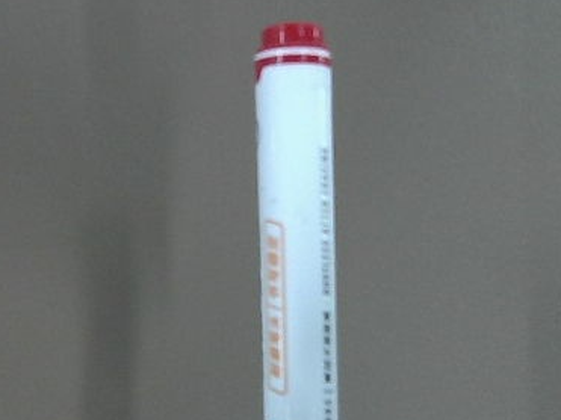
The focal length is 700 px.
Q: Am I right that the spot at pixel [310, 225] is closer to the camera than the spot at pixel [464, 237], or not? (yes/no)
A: yes
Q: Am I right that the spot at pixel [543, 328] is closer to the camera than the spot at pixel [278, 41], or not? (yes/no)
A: no
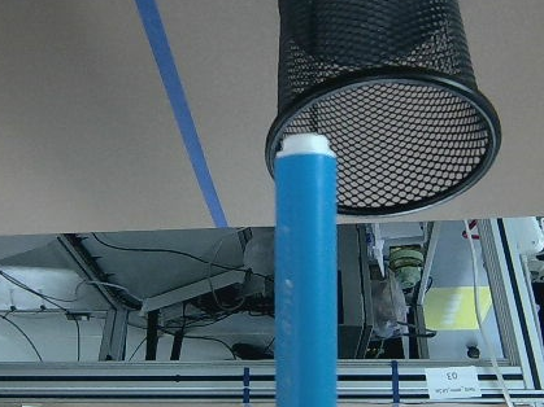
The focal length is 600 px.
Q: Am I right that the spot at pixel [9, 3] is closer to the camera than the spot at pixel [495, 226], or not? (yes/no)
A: yes
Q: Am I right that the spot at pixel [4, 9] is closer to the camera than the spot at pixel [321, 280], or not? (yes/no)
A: no
